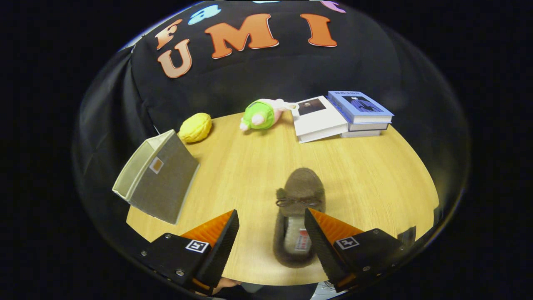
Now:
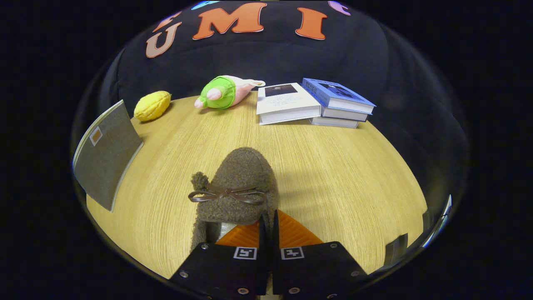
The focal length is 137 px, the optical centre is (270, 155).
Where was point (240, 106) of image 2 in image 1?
[279, 124]
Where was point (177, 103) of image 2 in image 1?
[217, 123]
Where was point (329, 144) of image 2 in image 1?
[356, 154]
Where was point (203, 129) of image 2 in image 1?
[253, 150]
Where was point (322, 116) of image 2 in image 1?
[349, 130]
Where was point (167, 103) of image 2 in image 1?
[210, 125]
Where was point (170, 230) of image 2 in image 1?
[241, 231]
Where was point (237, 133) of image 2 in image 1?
[284, 152]
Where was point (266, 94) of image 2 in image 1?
[300, 112]
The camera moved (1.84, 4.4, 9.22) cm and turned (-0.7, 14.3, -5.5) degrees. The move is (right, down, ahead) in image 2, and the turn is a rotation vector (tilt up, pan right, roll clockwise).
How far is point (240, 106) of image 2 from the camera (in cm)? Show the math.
In image 1: (279, 124)
Lens distortion: too large to triangulate
Estimated depth ~ 42.6 cm
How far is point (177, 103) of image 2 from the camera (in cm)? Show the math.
In image 1: (217, 123)
Lens distortion: too large to triangulate
Estimated depth ~ 49.0 cm
